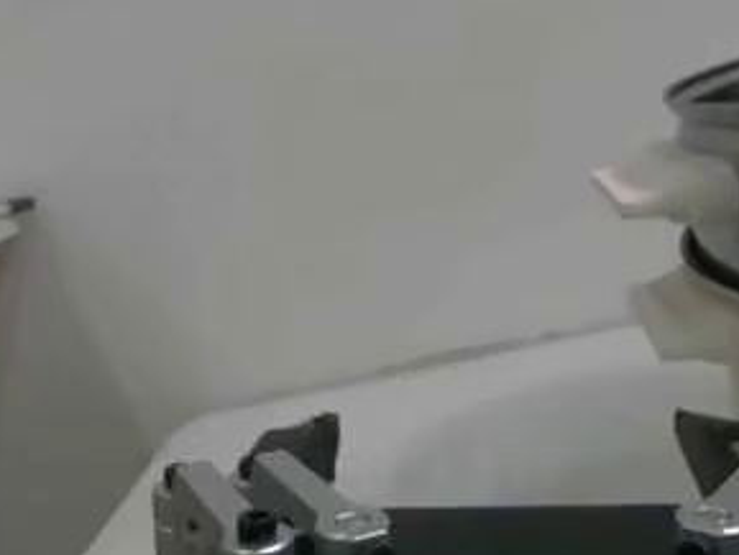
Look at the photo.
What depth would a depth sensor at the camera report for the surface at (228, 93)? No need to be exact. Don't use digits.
Seventy centimetres.
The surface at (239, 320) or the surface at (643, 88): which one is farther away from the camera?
The surface at (239, 320).
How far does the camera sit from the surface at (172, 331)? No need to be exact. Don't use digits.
Seventy-seven centimetres.
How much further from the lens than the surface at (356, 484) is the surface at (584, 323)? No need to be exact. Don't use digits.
Fifteen centimetres.
